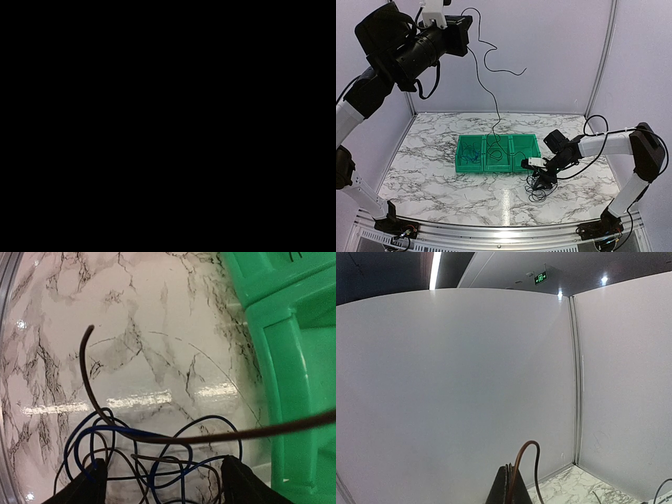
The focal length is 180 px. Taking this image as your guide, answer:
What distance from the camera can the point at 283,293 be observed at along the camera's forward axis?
0.072 m

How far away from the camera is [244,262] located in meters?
0.088

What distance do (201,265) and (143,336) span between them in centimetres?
7.9

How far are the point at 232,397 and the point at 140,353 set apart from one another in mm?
71

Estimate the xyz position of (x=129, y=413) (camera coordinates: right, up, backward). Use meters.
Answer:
(-0.027, -0.025, -0.124)

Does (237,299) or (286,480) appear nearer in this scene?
(286,480)

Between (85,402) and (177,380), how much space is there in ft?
0.232

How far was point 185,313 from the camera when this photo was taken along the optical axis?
128 mm

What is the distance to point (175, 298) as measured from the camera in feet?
0.425

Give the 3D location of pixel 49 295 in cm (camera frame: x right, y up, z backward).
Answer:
(-11.9, 8.3, -14.2)

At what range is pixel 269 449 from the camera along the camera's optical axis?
11.3 centimetres

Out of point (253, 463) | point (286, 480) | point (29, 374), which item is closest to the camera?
point (286, 480)

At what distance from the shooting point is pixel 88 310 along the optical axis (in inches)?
5.31

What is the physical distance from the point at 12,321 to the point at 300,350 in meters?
0.257

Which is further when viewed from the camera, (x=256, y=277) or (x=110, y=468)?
(x=110, y=468)

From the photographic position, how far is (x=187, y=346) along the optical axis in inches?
4.92

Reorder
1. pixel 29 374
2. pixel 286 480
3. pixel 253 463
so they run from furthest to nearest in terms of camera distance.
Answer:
pixel 29 374
pixel 253 463
pixel 286 480

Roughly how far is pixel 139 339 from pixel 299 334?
10.3 cm

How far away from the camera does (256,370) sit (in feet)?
0.392

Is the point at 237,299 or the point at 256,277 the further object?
the point at 237,299

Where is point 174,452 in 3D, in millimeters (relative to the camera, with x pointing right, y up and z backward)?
(5, -52, -119)

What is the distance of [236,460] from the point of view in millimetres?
87

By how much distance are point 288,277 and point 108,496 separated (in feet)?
0.619
